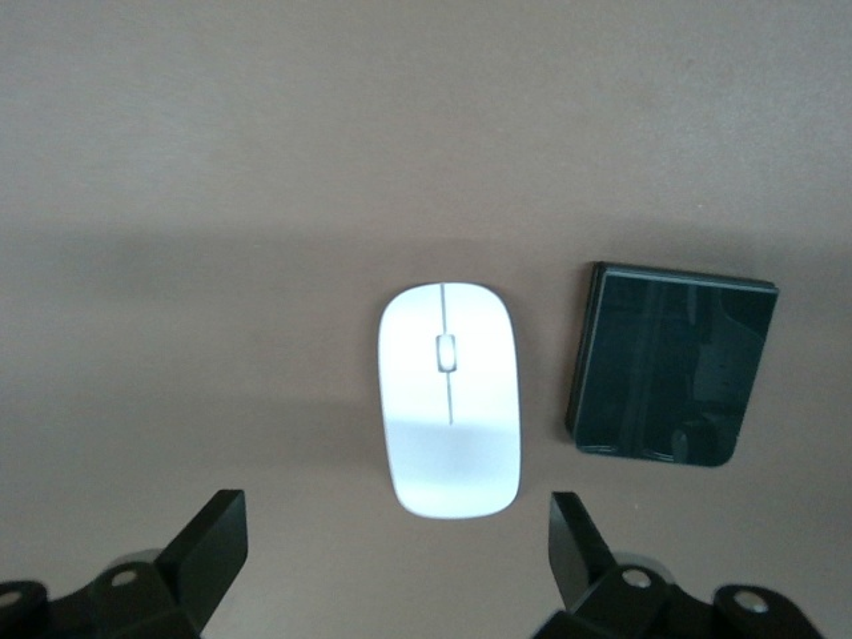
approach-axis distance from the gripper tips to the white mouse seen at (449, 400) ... 56 millimeters.
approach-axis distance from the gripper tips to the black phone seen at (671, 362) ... 57 millimeters.
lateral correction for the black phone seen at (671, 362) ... Right.
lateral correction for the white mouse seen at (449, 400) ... Right.
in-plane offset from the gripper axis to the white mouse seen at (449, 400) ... Right 18 millimeters; up 26 millimeters.
